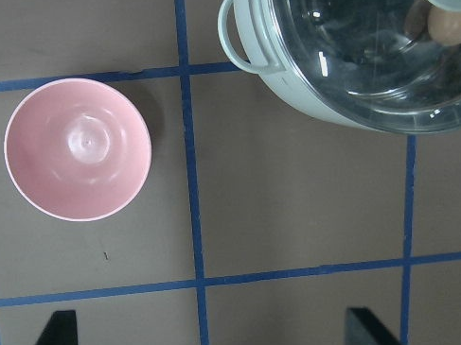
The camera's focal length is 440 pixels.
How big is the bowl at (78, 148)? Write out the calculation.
True size ≈ 13.3 cm
Opposite edges: (4, 149), (150, 149)
Size in pixels = 150 - 4 = 146 px
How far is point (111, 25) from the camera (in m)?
0.433
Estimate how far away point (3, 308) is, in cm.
49.4
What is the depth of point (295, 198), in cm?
48.0
